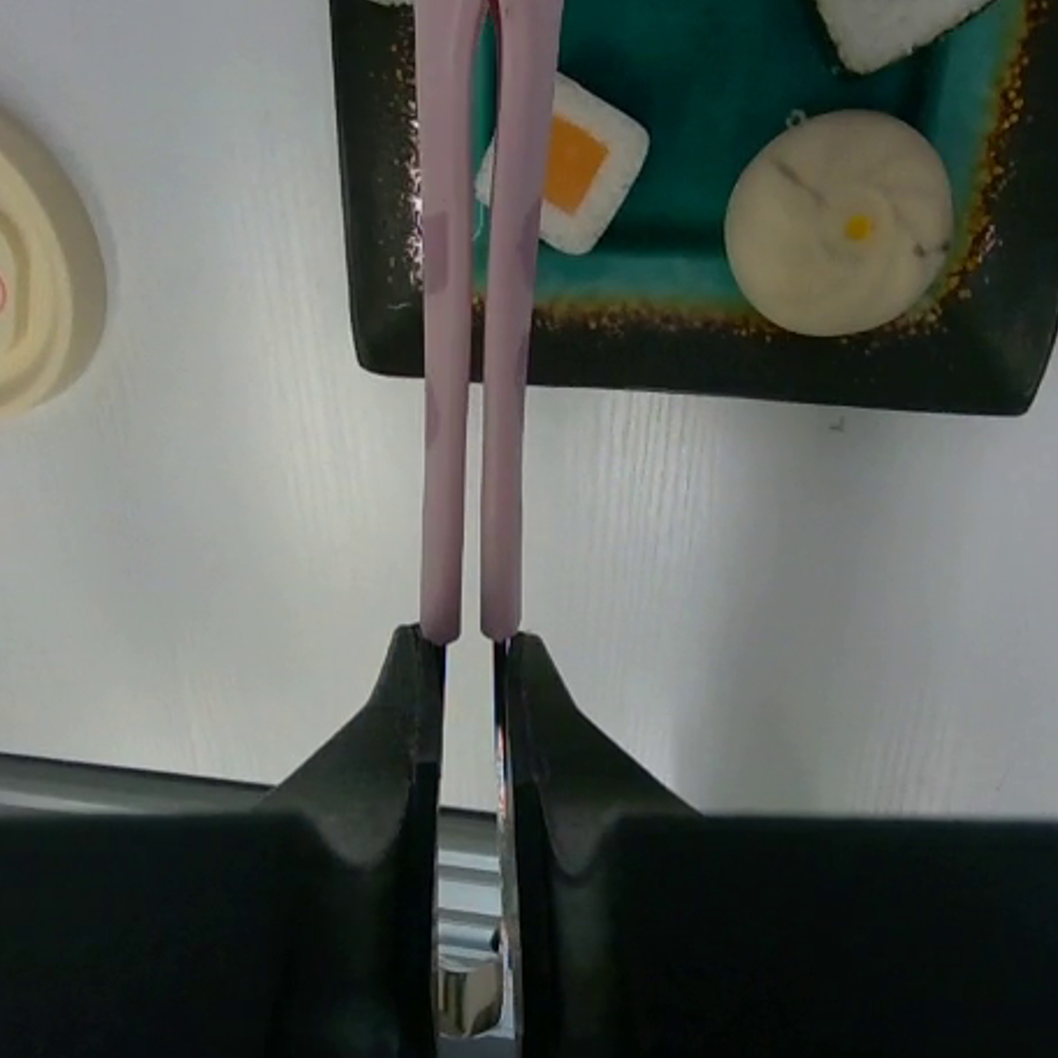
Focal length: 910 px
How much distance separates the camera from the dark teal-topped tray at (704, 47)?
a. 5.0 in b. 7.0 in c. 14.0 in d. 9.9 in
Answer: d
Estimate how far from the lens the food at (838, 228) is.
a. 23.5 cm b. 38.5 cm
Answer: a
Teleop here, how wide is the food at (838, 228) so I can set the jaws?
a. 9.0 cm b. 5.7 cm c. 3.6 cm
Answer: b
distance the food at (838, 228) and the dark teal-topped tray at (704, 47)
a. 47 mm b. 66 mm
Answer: b
